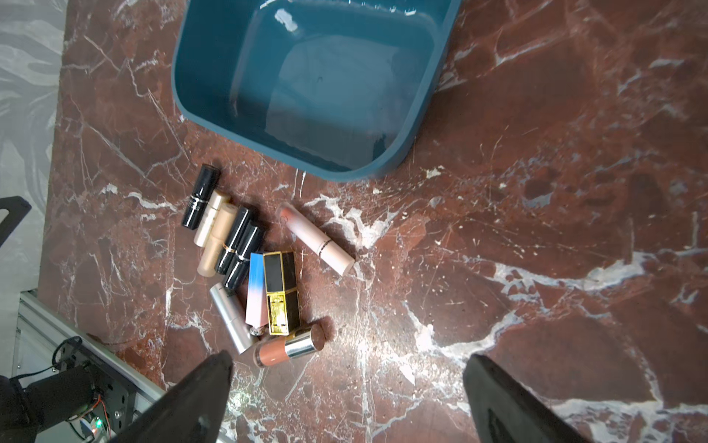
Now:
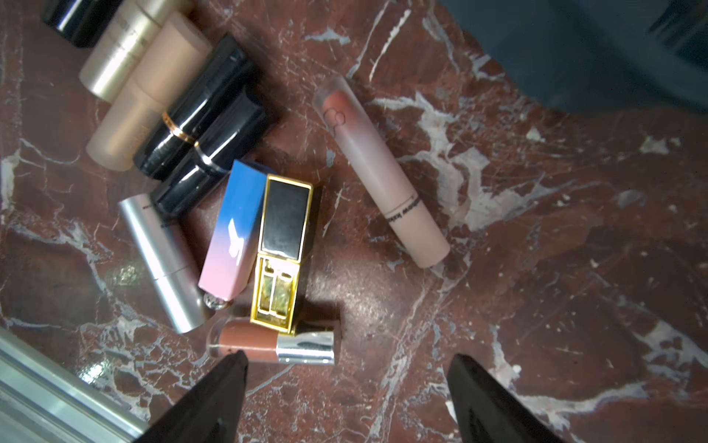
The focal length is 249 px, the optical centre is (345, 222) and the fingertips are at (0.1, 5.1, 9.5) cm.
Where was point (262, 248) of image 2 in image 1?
[267, 290]
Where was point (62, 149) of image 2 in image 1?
[188, 276]
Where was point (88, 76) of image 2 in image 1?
[196, 239]
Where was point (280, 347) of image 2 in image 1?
[286, 348]
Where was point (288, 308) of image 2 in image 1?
[286, 320]
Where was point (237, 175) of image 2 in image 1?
[252, 259]
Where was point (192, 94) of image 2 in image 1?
[232, 231]
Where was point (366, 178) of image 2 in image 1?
[304, 239]
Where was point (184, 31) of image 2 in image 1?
[226, 209]
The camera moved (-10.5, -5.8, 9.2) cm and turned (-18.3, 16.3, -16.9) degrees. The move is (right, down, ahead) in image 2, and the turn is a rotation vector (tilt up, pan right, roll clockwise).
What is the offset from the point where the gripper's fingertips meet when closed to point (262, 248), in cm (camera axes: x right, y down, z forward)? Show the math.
Match in image 1: (267, 290)
Lens distortion: small
Without the rotation = (267, 290) rotated by (18.3, -16.3, 16.9) degrees = (175, 173)
Shift in x = 175 - 262 = -87 px
Pixels from centre = 175 - 345 = -170 px
Depth = (focal length × move right - pixels from centre × move ahead) / shift = (249 × (-10.5) - (-170) × 9.2) / (-87) = (-2614.5 - (-1564)) / (-87) = -1050.5 / (-87) = 12.1 cm
Right of the camera = (x - centre x) × depth / focal length = (262 - 345) × 12.1 / 249 = -4.0 cm
Down from the camera = (y - centre y) × depth / focal length = (248 - 222) × 12.1 / 249 = 1.3 cm
From the fingertips = (right, down, depth) - fingertips = (-4.0, 1.3, 12.1) - (0.1, 5.1, 9.5) = (-4.1, -3.8, 2.6) cm
Would closing now pinch that exact spot? no
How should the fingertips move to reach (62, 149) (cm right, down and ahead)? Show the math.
Match in image 1: (188, 276)
Lens distortion: small, but non-square pixels can throw off triangulation
Depth by eye ≈ 15.4 cm
Right of the camera ≈ -17.6 cm
Down from the camera ≈ -4.2 cm
From the fingertips = (right, down, depth) - fingertips = (-17.6, -4.2, 15.4) - (0.1, 5.1, 9.5) = (-17.7, -9.3, 5.9) cm
Would closing now pinch that exact spot? no
